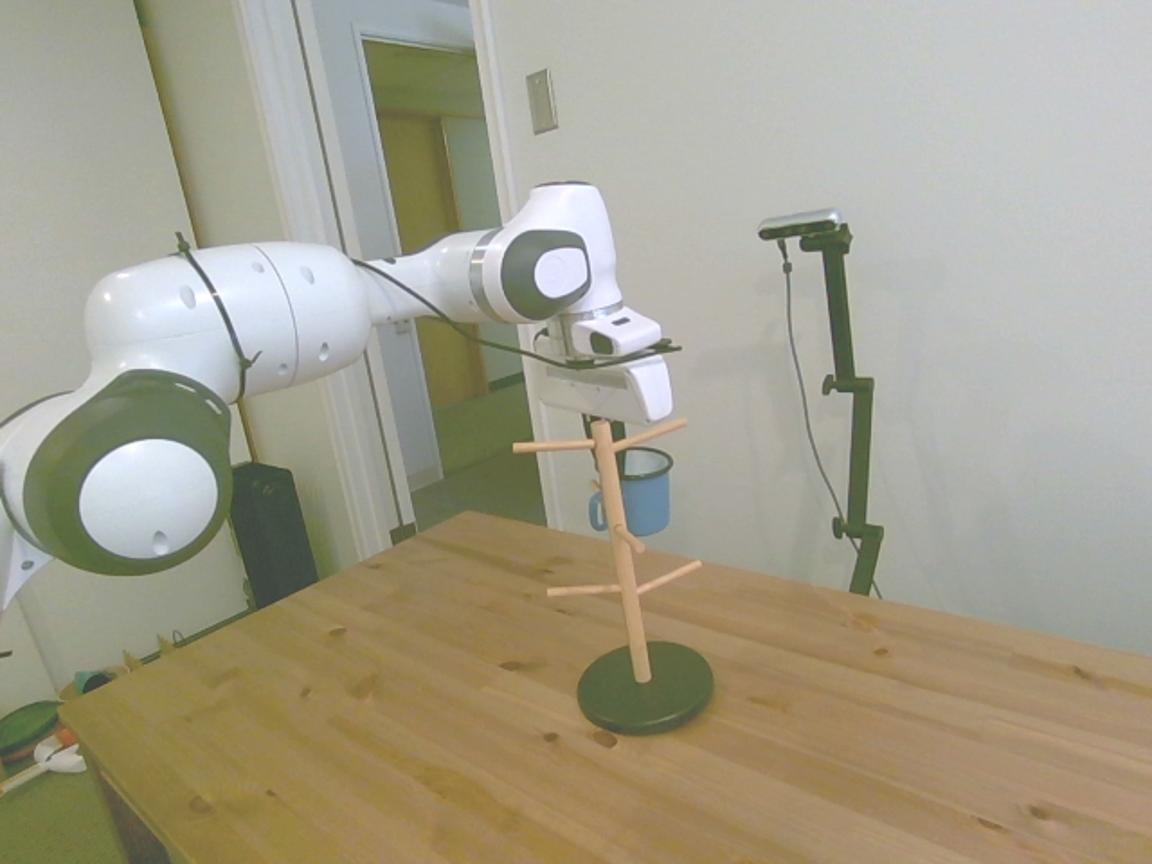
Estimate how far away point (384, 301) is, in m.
0.681
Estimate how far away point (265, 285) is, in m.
0.489
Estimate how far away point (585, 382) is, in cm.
80.1
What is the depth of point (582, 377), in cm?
80.6
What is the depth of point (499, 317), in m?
0.698
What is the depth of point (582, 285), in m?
0.699
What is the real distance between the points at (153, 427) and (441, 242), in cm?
39.4
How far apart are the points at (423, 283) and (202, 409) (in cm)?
32.1
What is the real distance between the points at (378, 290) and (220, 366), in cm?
22.5
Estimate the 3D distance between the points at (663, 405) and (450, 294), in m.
0.245
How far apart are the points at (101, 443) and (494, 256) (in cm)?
37.0
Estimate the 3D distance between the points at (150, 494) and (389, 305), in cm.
33.7
